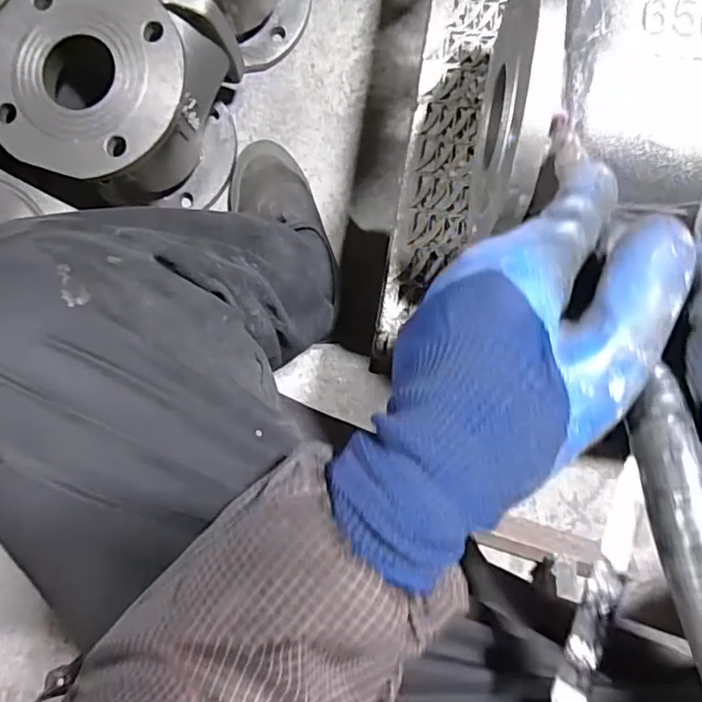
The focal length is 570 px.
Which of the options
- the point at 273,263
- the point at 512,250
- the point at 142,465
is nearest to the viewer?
the point at 512,250

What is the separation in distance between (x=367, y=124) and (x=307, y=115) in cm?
7.2

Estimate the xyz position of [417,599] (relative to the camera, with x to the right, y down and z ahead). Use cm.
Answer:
(2.3, 8.5, 19.9)

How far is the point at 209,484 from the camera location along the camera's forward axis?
0.247 metres

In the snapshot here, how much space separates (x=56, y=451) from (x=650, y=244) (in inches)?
9.11

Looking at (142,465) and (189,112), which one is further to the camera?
(189,112)

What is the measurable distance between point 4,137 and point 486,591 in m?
0.519

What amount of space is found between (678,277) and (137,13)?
477 millimetres

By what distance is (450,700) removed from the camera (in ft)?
0.949

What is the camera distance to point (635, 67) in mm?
299

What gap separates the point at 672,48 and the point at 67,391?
0.340 meters

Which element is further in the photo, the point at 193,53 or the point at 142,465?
the point at 193,53

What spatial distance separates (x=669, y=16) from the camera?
0.297 metres

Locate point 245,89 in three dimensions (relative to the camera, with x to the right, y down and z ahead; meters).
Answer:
(-0.126, -0.311, 0.658)

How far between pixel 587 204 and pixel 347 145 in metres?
0.468

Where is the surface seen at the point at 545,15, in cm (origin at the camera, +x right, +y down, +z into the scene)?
(9.4, -16.4, 27.2)

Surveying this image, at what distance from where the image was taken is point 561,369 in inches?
7.13

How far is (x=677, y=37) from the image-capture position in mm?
297

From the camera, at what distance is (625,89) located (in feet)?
0.986

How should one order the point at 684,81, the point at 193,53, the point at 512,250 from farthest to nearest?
the point at 193,53 → the point at 684,81 → the point at 512,250

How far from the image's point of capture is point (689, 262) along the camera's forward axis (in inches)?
7.69

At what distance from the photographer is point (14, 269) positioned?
216 millimetres
